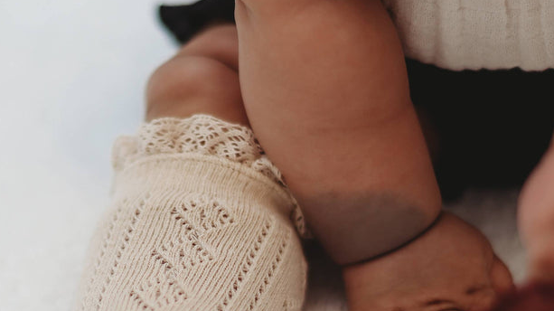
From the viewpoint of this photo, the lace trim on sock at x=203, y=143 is 61.6 cm away.
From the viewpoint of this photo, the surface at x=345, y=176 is 60.5 cm away.
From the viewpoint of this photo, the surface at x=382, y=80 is 59.0 cm away.
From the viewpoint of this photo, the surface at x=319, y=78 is 58.7 cm away.
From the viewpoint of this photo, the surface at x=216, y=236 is 59.3 cm away.
